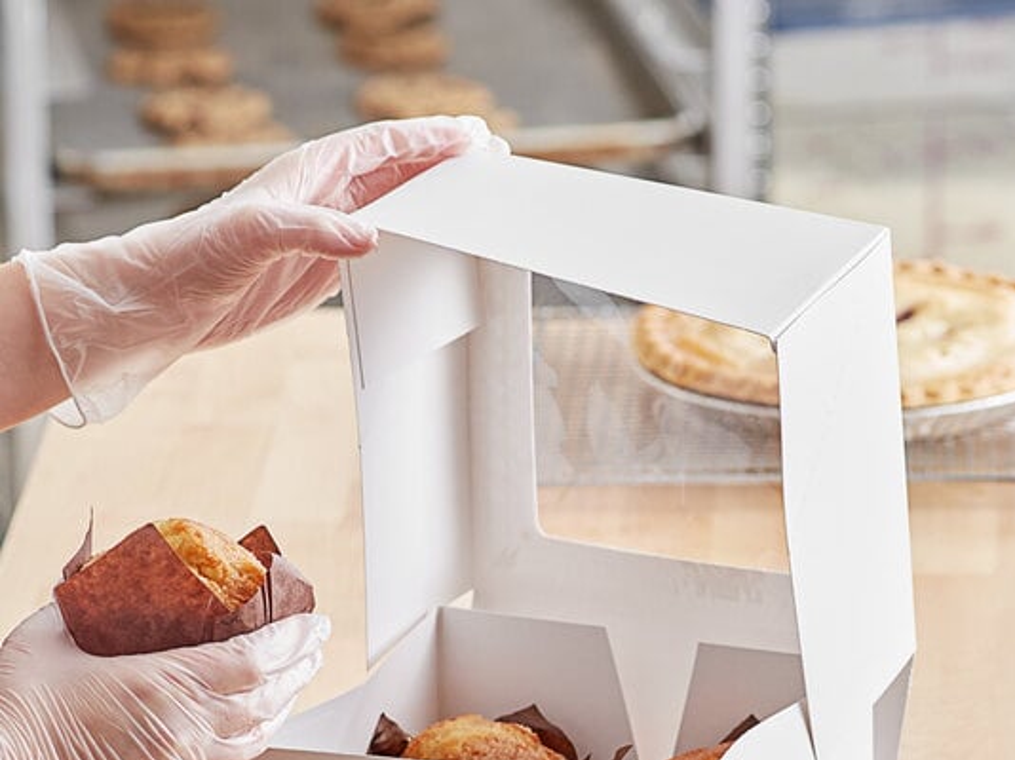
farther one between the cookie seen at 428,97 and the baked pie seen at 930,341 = The cookie.
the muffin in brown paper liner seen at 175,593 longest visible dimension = 0.08 m.
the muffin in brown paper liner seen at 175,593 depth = 1.08 m.
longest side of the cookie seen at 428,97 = 0.12 m.
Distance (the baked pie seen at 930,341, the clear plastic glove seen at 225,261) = 0.47 m.
